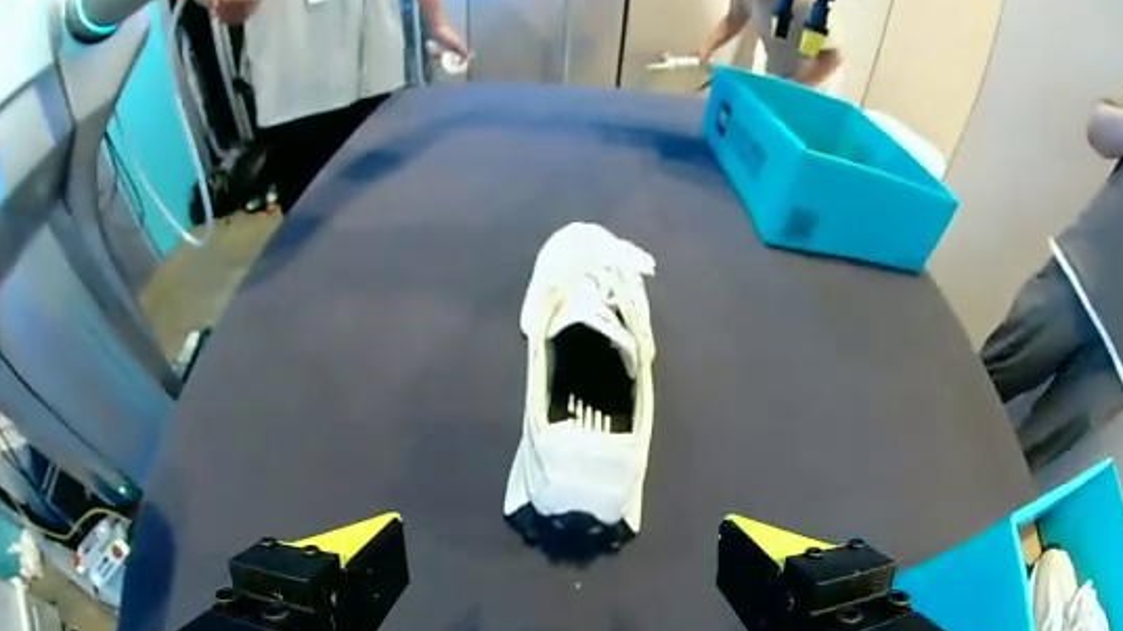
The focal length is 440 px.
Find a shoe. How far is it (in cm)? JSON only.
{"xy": [579, 466], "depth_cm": 20.4}
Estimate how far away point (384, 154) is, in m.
0.614
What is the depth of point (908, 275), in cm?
50.5
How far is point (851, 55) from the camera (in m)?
1.576
